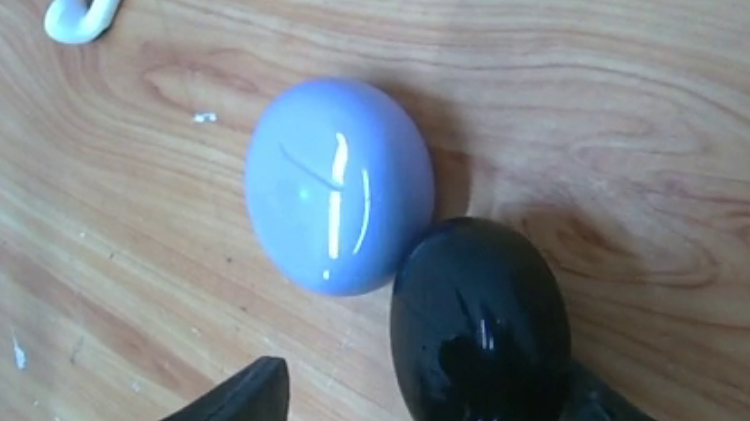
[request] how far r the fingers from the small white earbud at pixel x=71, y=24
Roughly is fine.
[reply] ~16 centimeters.
